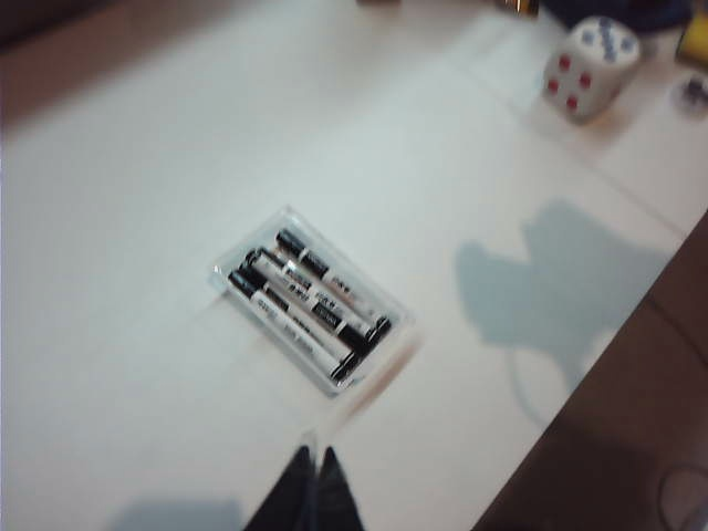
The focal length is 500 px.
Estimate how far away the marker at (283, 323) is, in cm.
46.9
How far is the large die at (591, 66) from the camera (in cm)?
60.1
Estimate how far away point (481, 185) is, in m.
0.58
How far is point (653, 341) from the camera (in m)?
1.38
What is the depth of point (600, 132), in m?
0.64
